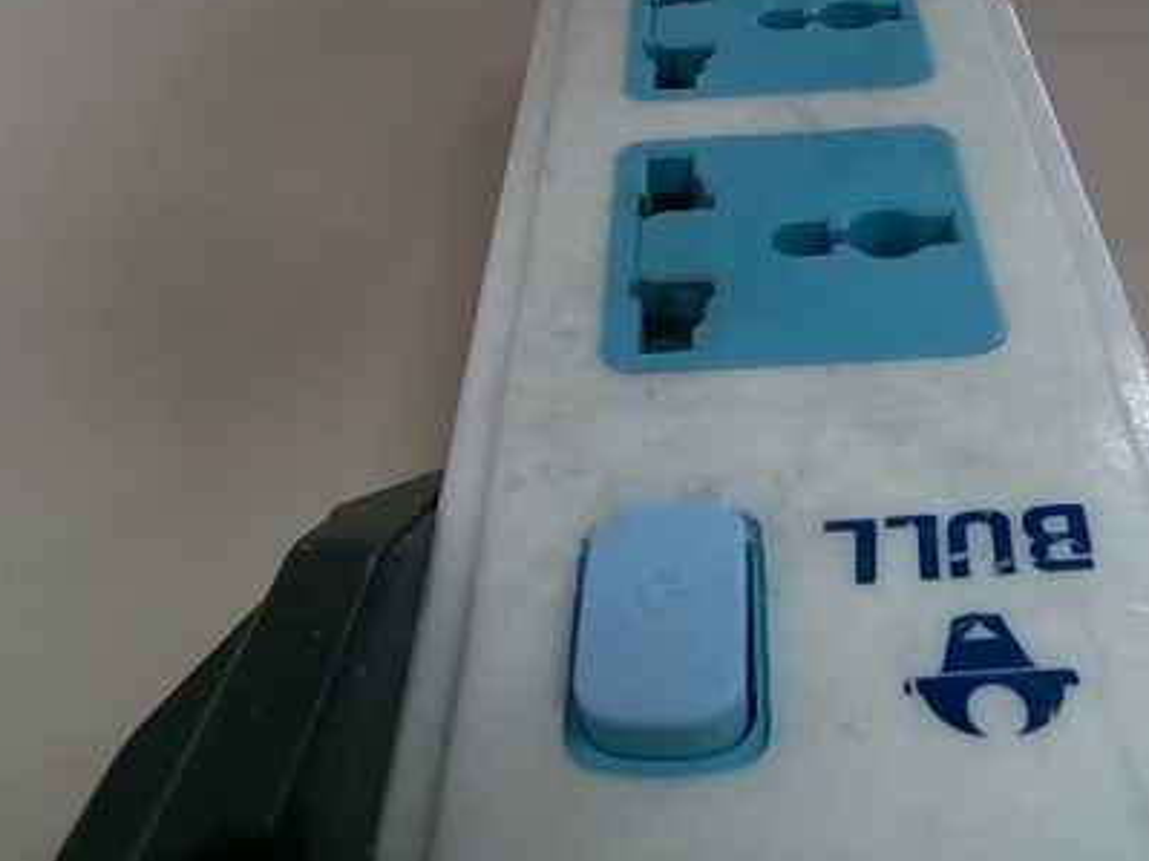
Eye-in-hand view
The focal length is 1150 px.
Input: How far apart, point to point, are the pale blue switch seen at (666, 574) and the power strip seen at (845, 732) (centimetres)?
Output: 1.4
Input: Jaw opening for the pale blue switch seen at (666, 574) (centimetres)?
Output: 1.0
